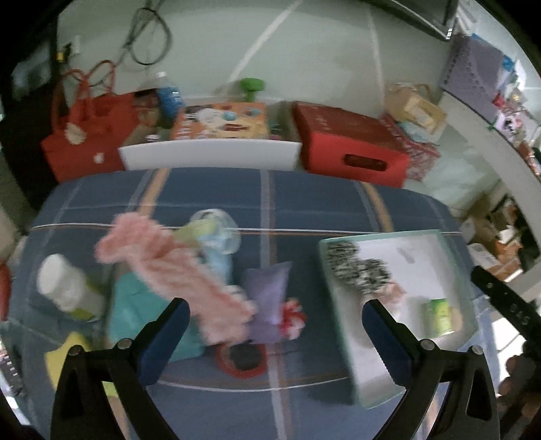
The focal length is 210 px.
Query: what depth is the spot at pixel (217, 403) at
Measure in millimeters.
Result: Roughly 177 mm.
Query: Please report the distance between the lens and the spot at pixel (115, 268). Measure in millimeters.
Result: Close to 245 mm.
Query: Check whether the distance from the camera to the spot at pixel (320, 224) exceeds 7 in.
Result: Yes
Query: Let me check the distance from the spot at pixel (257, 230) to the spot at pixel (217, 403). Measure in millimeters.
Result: approx 250 mm
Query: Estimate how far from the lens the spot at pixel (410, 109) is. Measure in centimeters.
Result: Its depth is about 50.4 cm.
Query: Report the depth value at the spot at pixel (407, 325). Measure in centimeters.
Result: It's about 25.5 cm away.
